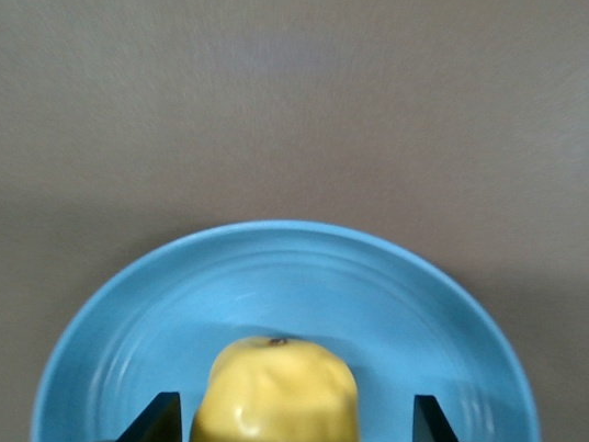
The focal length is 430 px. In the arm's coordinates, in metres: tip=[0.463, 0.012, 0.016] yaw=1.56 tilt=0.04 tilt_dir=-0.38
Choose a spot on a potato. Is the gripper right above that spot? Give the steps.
Potato: pixel (276, 428)
Spot straight below the gripper: (300, 407)
Error right in the picture ≈ -0.006 m
Error up in the picture ≈ 0.006 m (as if seen from straight overhead; perspective puts the point's pixel below the landing spot)
Picture right, in the arm's axes = (cos(yaw), sin(yaw)) = (cos(1.56), sin(1.56)) = (0.011, 1.000)
Picture up, in the arm's axes = (-sin(yaw), cos(yaw)) = (-1.000, 0.011)
Move = error right × picture right + error up × picture up = -0.006 × (0.011, 1.000) + 0.006 × (-1.000, 0.011) = (-0.006, -0.006) m
New position = tip + move = (0.463, 0.012) + (-0.006, -0.006) = (0.457, 0.006) m
Distance to move = √((-0.006)² + (-0.006)²) = 0.008 m
Lined up (within 0.02 m)? 0.008 < 0.02, so yes
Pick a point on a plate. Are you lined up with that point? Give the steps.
Plate: pixel (304, 280)
Spot straight below the gripper: (300, 407)
Error right in the picture ≈ 0.002 m
Error up in the picture ≈ 0.046 m
Picture right, in the arm's axes = (cos(yaw), sin(yaw)) = (cos(1.56), sin(1.56)) = (0.011, 1.000)
Picture up, in the arm's axes = (-sin(yaw), cos(yaw)) = (-1.000, 0.011)
Move = error right × picture right + error up × picture up = 0.002 × (0.011, 1.000) + 0.046 × (-1.000, 0.011) = (-0.046, 0.003) m
New position = tip + move = (0.463, 0.012) + (-0.046, 0.003) = (0.417, 0.015) m
Distance to move = √((-0.046)² + 0.003²) = 0.046 m
Lined up (within 0.02 m)? 0.046 ≥ 0.02, so no
